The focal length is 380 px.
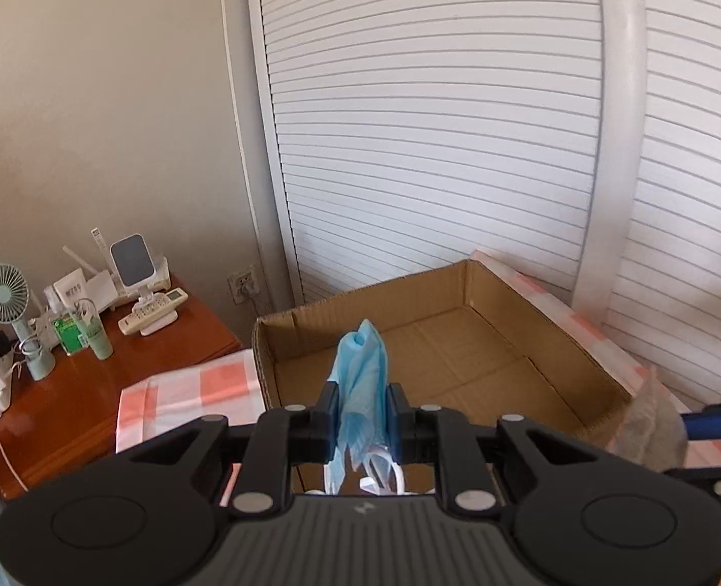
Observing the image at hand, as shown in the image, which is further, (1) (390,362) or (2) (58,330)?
(2) (58,330)

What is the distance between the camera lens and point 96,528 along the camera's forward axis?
4.2cm

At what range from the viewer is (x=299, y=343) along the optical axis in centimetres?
39.6

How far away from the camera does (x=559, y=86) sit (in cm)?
37.3

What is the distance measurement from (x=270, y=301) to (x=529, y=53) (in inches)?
36.80

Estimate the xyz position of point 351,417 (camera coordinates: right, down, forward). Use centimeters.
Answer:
(-0.3, 4.3, 12.6)

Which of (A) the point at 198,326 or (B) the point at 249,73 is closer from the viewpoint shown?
(A) the point at 198,326

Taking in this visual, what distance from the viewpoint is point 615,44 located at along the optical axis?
0.881ft

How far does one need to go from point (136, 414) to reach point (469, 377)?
1.188ft

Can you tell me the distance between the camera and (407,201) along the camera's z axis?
65.9cm

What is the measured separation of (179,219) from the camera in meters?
0.83

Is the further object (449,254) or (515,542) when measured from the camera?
(449,254)

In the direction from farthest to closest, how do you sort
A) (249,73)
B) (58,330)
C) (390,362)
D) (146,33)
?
(249,73) → (146,33) → (58,330) → (390,362)

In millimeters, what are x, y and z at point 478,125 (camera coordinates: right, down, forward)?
(168, -241, 488)

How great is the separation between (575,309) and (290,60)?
2.378 feet

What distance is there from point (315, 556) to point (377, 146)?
26.54 inches

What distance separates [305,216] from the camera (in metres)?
0.92

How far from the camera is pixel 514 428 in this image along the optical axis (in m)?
0.09

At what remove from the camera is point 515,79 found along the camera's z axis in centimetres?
41.2

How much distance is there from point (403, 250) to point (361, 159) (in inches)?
7.63

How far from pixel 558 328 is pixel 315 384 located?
0.24m

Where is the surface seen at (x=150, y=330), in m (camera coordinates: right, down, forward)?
(-0.359, 0.062, 0.577)

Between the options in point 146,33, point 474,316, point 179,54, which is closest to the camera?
point 474,316
